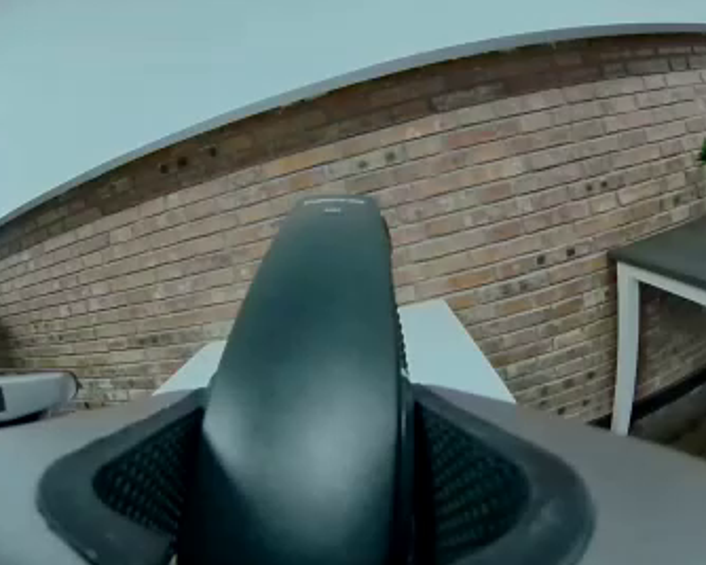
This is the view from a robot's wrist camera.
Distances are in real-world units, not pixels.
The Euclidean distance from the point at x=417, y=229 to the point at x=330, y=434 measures eighty-six centimetres.
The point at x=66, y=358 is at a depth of one hundred eleven centimetres.
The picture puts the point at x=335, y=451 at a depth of nine centimetres.
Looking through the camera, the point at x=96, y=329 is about one hundred five centimetres away.
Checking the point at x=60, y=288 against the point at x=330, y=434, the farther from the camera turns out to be the point at x=60, y=288.
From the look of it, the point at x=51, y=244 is ninety-seven centimetres from the camera.
